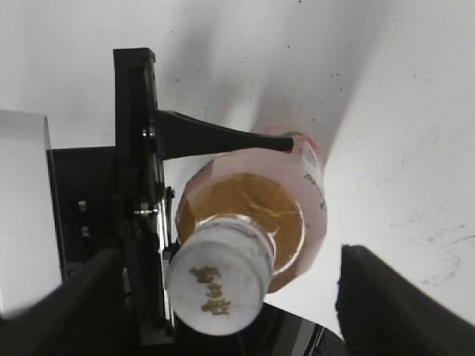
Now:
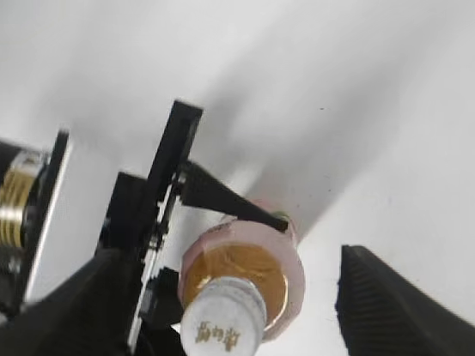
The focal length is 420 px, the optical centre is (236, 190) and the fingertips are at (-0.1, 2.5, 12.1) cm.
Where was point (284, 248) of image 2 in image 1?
[286, 169]
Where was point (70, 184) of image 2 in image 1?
out of view
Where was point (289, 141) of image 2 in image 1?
[281, 51]
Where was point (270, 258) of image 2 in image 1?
[268, 186]
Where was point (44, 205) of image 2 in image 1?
out of view
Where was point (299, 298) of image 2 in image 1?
[322, 221]
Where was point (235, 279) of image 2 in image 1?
[222, 222]
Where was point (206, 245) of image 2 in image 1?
[189, 194]
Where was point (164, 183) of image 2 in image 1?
[135, 144]
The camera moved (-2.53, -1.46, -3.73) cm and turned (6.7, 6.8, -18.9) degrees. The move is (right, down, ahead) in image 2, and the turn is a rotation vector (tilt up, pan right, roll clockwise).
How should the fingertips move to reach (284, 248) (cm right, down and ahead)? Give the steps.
Same point in image 1: (286, 169)
Lens distortion: small
With the camera's turn undone = (286, 169) rotated by (-6.7, -6.8, 18.9) degrees = (233, 226)
Parallax in x = 233 - 284 = -51 px
Pixels from centre = 233 - 236 = -3 px
Depth = (focal length * move right - pixels from centre * move ahead) / parallax = (420 * (-2.53) - (-3) * (-3.73)) / (-51) = (-1062.6 - 11.19) / (-51) = -1073.79 / (-51) = 21.1 cm
Right of the camera = (x - centre x) * depth / focal length = (284 - 236) * 21.1 / 420 = 2.4 cm
Down from the camera = (y - centre y) * depth / focal length = (248 - 190) * 21.1 / 420 = 2.9 cm
From the fingertips = (right, down, depth) - fingertips = (2.4, 2.9, 21.1) - (-0.1, 2.5, 12.1) = (2.5, 0.4, 9.0) cm
Would closing now pinch that exact spot? no
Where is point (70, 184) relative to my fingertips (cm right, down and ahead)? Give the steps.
Same point in image 1: out of view, so can't triangulate
Depth ~ 16.5 cm
Right of the camera = (x - centre x) * depth / focal length = (70 - 236) * 16.5 / 420 = -6.5 cm
Down from the camera = (y - centre y) * depth / focal length = (184 - 190) * 16.5 / 420 = -0.2 cm
From the fingertips = (right, down, depth) - fingertips = (-6.5, -0.2, 16.5) - (-0.1, 2.5, 12.1) = (-6.4, -2.7, 4.4) cm
Would closing now pinch that exact spot? no
